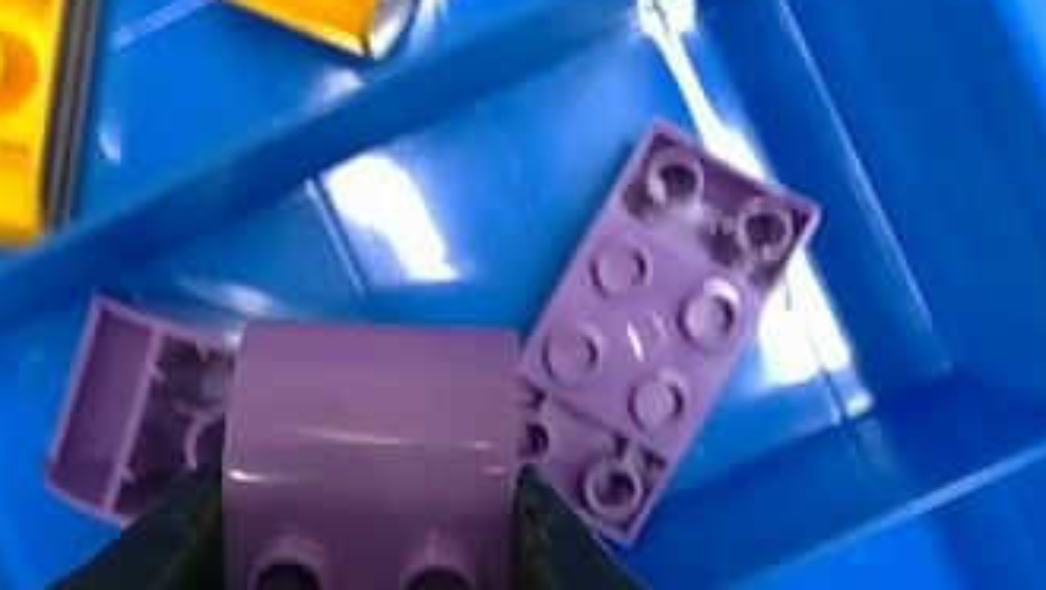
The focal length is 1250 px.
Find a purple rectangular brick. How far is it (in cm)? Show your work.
Location: (648, 321)
Opposite edges: (558, 282), (726, 378)
Span in pixels = sqrt((726 - 558)^2 + (378 - 282)^2) = 193 px
Real span ≈ 3.1 cm
Distance from the camera = focal length * real span / span in pixels = 1250 * 3.1 / 193 = 20.1 cm
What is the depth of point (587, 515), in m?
0.204
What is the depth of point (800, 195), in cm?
21.5
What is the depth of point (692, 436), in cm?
20.2
